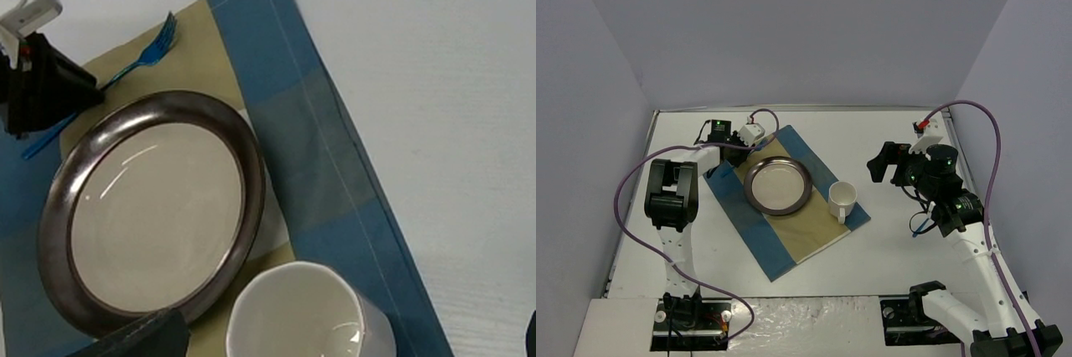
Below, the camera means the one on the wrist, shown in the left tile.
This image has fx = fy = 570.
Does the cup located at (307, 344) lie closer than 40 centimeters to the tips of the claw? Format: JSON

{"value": true}

